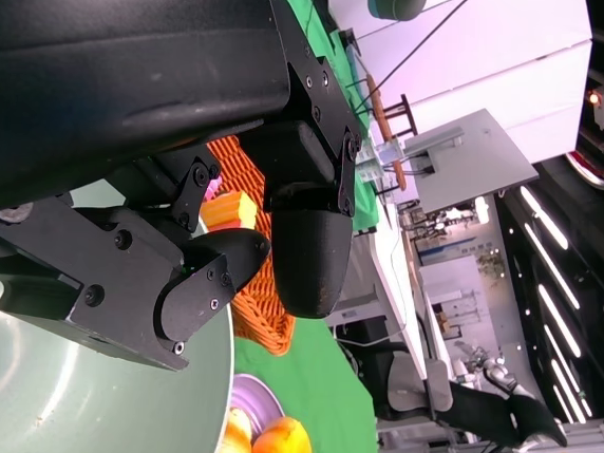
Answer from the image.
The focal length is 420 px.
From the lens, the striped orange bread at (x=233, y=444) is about 31.7 centimetres away.
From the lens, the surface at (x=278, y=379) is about 51.8 centimetres away.
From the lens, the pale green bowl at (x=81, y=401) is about 24.6 centimetres away.
